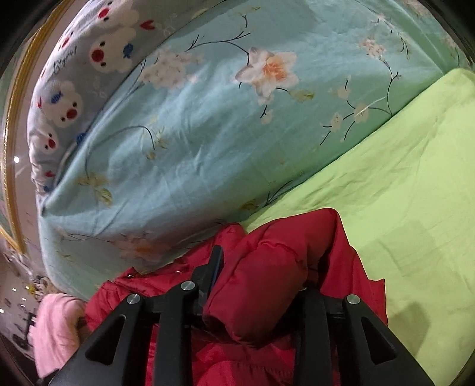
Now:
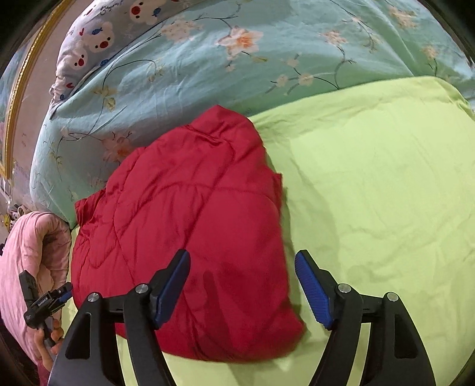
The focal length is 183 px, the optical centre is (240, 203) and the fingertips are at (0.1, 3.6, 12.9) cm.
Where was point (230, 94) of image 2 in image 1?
[276, 157]
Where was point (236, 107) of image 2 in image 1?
[286, 172]
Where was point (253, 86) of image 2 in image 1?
[303, 138]
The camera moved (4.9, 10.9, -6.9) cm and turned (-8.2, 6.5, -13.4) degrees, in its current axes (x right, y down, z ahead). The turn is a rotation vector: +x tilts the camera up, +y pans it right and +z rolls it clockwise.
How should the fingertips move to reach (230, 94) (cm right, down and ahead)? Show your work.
Same point in image 1: (276, 157)
Lens distortion: too large to triangulate
Depth ≈ 26.6 cm
Right of the camera ≈ -1.6 cm
Down from the camera ≈ -18.1 cm
Offset = (right, down, depth) - fingertips = (-1.6, -18.1, 26.6) - (0.1, 3.6, 12.9) = (-1.7, -21.7, 13.7) cm
Between the fingers? no
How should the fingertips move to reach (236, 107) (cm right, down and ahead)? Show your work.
Same point in image 1: (286, 172)
Lens distortion: too large to triangulate
Depth ≈ 28.4 cm
Right of the camera ≈ -0.6 cm
Down from the camera ≈ -16.5 cm
Offset = (right, down, depth) - fingertips = (-0.6, -16.5, 28.4) - (0.1, 3.6, 12.9) = (-0.7, -20.1, 15.5) cm
Between the fingers? no
